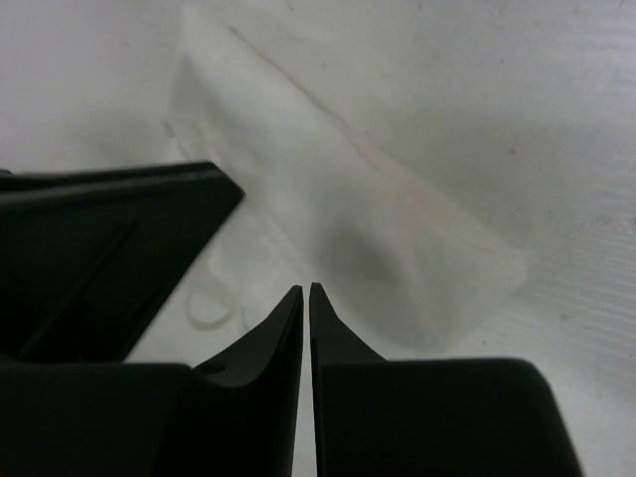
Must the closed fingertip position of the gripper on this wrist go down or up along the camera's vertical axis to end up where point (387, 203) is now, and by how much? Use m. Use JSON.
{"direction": "up", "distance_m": 0.036}

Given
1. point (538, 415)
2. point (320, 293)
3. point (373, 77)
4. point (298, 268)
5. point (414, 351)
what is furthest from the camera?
point (298, 268)

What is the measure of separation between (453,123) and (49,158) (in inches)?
13.33

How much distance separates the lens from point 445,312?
0.560 ft

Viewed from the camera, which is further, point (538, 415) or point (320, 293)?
point (320, 293)

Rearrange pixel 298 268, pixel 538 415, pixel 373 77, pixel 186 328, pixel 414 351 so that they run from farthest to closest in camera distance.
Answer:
pixel 186 328 → pixel 298 268 → pixel 414 351 → pixel 373 77 → pixel 538 415

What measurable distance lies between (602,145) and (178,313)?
0.868 ft

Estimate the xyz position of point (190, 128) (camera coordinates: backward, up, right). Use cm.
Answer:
(-22.7, 6.6, -7.5)

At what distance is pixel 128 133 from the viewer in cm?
26.1

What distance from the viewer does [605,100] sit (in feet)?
0.403

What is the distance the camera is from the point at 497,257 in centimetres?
15.3

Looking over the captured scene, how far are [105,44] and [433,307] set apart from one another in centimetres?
25.8

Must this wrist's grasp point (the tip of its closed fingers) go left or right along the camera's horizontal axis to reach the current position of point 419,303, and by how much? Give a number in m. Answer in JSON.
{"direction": "right", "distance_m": 0.050}

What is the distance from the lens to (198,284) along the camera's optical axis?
0.262m

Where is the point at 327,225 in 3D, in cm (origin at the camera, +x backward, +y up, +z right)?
(-19.3, 0.8, 0.4)

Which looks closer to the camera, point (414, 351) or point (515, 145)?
point (515, 145)

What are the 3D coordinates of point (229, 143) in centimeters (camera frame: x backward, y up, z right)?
(-21.3, 5.4, -4.9)

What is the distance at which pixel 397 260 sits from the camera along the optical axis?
0.177 meters

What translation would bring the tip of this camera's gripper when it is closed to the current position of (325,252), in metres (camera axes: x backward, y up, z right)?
(-0.049, 0.014, 0.008)

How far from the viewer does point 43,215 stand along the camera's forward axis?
0.111m

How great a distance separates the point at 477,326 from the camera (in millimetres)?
164

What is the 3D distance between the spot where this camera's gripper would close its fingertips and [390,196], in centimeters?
5.7

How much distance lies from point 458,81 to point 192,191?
104mm

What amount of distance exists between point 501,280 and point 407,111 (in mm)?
77

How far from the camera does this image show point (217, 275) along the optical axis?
248 millimetres

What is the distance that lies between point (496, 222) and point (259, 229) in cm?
12.2

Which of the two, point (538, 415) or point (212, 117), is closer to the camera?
point (538, 415)
